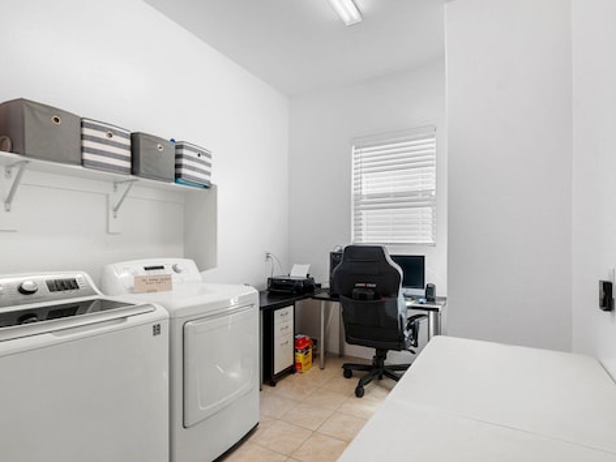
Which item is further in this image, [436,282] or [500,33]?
[436,282]

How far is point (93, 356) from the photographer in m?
1.27

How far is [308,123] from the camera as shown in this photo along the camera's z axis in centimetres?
395

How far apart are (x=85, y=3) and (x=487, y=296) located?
3098mm

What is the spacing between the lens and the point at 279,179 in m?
3.90

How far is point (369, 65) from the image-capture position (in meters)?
3.30

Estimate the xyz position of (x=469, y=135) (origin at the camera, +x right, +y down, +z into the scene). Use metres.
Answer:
(1.04, -0.61, 2.07)

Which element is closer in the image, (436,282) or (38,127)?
(38,127)

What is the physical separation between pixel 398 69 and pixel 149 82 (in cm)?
232

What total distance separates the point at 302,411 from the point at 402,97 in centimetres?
309

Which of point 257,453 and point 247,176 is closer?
point 257,453

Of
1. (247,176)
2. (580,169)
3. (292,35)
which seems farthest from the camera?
(247,176)

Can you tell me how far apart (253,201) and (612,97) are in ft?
9.49

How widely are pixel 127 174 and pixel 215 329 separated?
106 cm

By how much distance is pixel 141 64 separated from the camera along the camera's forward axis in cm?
248

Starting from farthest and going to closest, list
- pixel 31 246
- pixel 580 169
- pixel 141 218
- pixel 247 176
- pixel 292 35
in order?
1. pixel 247 176
2. pixel 292 35
3. pixel 141 218
4. pixel 31 246
5. pixel 580 169

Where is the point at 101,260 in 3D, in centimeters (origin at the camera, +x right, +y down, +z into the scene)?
(-132, 20, 214)

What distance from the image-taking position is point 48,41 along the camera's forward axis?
77.7 inches

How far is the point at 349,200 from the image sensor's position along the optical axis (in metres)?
3.61

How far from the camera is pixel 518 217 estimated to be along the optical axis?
74.4 inches

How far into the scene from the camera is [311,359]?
3.28 metres

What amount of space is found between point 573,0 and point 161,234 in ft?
9.63

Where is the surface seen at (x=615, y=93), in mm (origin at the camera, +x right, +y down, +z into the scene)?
(992, -441, 1023)
